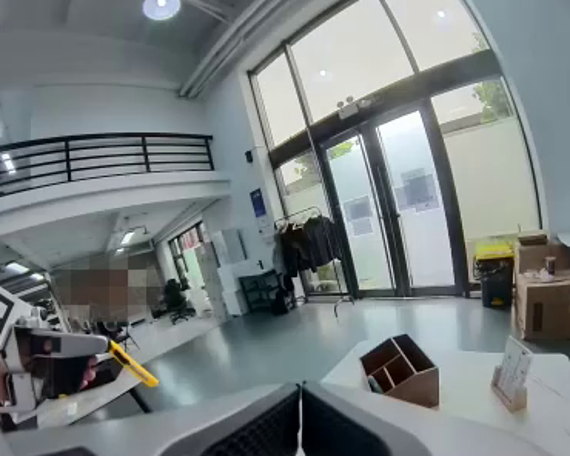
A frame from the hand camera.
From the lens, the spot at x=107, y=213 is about 3.3 m away.
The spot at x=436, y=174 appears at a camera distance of 2.5 m.
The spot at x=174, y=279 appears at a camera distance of 7.3 m.
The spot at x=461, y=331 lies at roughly 1.7 m from the camera.
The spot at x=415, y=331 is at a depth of 2.0 m.
